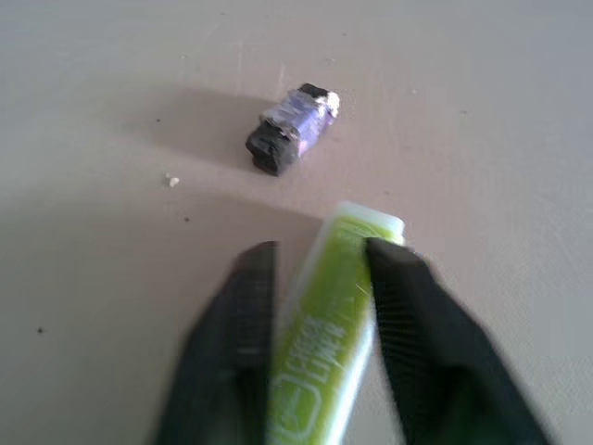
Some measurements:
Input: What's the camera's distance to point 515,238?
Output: ~12.9 cm
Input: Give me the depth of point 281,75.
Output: ~17.5 cm
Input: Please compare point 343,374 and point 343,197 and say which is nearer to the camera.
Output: point 343,374
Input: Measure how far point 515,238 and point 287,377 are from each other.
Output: ~9.6 cm
